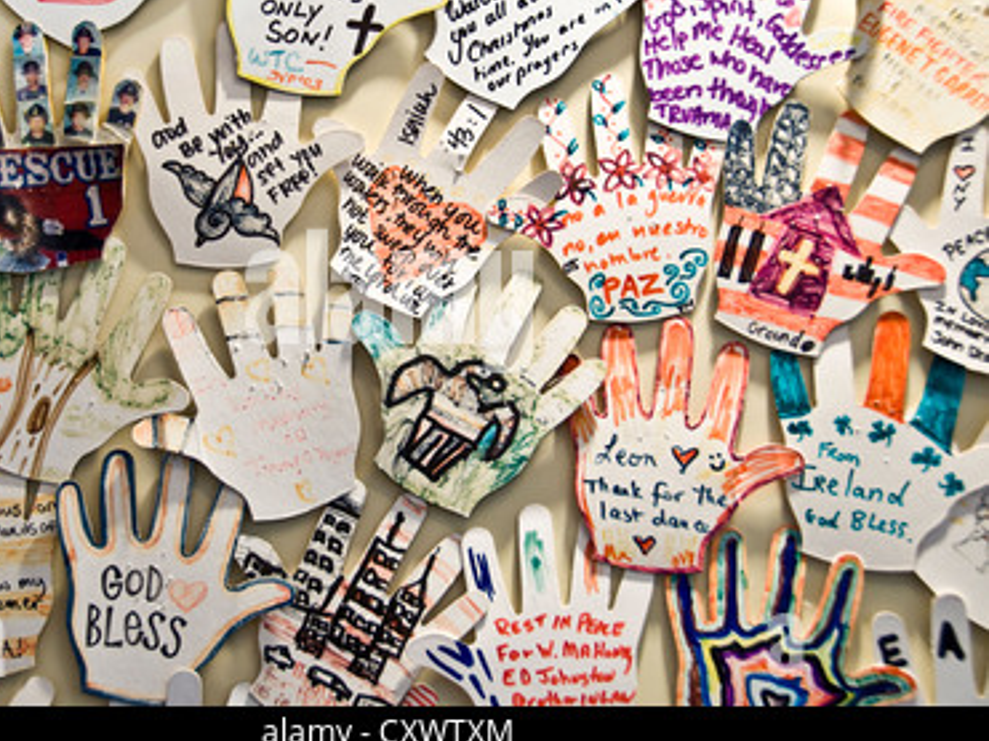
the paper hand cutout located at x=267, y=401 width (real) (centimeters)	15.3
camera range to the paper hand cutout located at x=267, y=401 (centimeters)	108.3
